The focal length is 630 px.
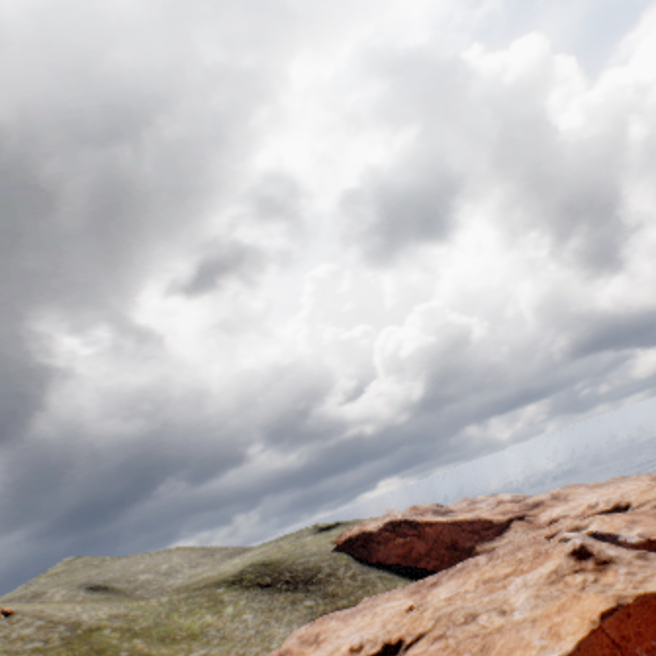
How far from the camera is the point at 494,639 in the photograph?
48.2 meters

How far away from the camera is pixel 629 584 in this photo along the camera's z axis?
52.7 meters

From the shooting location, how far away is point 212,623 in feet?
245

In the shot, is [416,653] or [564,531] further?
[564,531]

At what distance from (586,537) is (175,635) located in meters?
48.4

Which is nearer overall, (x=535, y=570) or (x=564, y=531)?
(x=535, y=570)

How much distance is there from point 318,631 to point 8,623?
39436mm

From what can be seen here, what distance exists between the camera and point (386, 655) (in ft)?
176

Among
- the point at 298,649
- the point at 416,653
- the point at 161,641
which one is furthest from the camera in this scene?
the point at 161,641

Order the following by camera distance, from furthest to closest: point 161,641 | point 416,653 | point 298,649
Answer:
point 161,641 > point 298,649 > point 416,653

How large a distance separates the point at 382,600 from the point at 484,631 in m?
23.1

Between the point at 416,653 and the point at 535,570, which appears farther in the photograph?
the point at 535,570

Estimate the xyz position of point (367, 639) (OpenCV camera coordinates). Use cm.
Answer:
(384, 2893, 5633)

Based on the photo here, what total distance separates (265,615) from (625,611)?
45.3m

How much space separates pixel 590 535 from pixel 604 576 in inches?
494

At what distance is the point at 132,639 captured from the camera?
72.9 m

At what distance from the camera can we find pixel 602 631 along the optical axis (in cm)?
4138

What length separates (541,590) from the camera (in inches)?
2314

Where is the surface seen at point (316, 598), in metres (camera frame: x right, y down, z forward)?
(-1.10, 34.23, 77.42)

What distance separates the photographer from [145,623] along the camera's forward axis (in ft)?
254

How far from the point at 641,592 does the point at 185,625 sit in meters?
53.3

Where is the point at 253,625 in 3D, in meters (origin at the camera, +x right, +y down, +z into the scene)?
(-8.27, 35.02, 72.54)

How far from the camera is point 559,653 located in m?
40.6
